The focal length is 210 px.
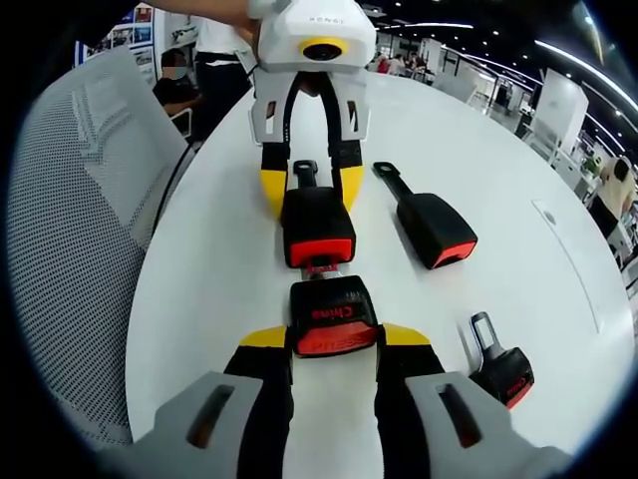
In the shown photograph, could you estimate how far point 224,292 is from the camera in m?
0.14

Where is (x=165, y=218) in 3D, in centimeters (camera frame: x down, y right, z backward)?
(-2.3, -18.5, -18.9)

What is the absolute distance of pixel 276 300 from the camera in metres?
0.14

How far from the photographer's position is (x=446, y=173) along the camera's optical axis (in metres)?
0.28

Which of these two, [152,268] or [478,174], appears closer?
[152,268]

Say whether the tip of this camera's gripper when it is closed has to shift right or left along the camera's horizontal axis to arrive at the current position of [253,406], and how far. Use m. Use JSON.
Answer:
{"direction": "left", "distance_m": 0.026}

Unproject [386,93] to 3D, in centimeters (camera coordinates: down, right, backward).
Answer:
(-53.8, 21.6, -63.4)

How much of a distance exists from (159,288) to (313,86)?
8.78 inches

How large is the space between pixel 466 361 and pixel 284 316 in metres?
0.14

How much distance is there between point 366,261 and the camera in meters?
0.17

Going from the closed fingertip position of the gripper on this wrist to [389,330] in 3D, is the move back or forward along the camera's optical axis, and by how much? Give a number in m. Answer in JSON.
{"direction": "back", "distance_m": 0.031}

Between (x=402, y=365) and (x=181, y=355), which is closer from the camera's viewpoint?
(x=402, y=365)

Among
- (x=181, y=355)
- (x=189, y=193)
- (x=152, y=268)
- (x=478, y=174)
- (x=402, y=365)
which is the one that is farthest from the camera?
(x=478, y=174)

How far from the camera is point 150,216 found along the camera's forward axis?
0.20 meters

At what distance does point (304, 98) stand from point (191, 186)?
47.2cm

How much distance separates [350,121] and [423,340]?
162 mm

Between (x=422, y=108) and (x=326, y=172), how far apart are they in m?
0.53

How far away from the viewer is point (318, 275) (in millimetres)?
144

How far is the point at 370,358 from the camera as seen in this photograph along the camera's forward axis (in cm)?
11.9

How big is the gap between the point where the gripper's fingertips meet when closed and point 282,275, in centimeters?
6.0

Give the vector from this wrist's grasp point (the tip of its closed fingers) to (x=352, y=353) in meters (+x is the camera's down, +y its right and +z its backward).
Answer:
(0.013, 0.012, 0.004)

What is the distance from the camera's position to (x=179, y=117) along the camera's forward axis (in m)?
1.21

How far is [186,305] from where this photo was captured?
0.13 metres

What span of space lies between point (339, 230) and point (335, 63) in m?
0.13

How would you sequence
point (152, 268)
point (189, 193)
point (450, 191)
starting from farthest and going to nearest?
point (450, 191), point (189, 193), point (152, 268)

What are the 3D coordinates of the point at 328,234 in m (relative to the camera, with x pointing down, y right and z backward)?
(-0.003, 0.000, -0.143)

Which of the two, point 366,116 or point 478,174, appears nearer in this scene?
point 366,116
